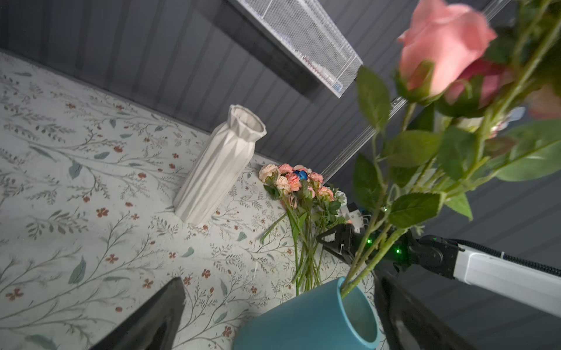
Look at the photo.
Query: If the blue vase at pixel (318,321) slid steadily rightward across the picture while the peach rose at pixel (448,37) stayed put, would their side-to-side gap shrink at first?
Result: yes
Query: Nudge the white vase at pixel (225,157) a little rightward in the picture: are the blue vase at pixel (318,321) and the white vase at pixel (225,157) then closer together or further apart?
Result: closer together
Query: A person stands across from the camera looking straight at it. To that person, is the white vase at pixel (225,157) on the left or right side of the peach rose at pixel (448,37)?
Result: right
